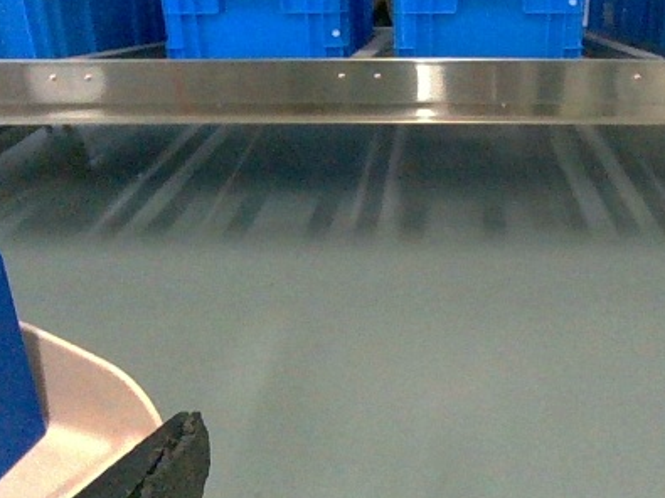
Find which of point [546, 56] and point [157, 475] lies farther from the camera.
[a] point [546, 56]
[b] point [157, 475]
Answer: [a]
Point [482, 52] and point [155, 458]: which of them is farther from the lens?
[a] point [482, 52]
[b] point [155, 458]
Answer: [a]
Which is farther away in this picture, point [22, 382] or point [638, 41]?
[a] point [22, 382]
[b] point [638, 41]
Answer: [b]
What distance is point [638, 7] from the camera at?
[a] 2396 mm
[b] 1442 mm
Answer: [b]
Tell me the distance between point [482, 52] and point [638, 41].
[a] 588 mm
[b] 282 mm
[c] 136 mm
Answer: [a]
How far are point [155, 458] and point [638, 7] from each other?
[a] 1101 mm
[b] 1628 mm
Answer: [b]
